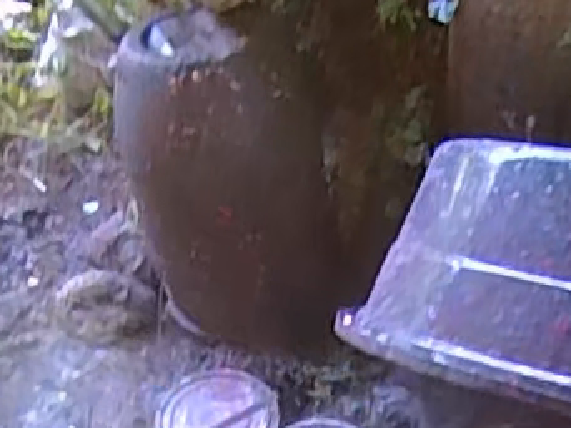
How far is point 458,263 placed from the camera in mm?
1024

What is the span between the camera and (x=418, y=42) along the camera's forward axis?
5.203 ft

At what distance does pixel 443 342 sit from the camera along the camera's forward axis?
100.1 cm

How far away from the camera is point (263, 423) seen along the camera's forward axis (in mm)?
1341

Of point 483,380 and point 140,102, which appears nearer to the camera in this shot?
point 483,380

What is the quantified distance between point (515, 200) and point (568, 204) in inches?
2.09

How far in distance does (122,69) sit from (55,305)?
549 millimetres

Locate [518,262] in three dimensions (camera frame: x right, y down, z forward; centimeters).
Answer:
(23.6, 5.0, 98.0)

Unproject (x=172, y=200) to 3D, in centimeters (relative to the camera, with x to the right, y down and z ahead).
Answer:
(-17.8, -2.0, 150.6)

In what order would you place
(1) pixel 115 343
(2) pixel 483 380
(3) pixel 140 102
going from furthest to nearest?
(1) pixel 115 343 > (3) pixel 140 102 > (2) pixel 483 380

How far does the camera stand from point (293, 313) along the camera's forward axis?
165.7cm

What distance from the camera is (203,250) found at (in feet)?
5.15

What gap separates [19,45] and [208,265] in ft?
4.18

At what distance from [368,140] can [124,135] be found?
45.2 cm

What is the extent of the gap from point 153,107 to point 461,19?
47.4cm

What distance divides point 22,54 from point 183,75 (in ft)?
4.22

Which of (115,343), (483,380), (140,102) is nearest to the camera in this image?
(483,380)

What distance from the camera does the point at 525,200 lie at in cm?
99.5

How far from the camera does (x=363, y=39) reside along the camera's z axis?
169.3 cm

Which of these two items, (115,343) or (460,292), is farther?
(115,343)

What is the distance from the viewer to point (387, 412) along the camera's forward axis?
5.067ft

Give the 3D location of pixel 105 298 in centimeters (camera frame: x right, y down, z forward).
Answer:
(-33.8, 16.0, 179.3)

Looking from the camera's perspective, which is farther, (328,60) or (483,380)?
(328,60)
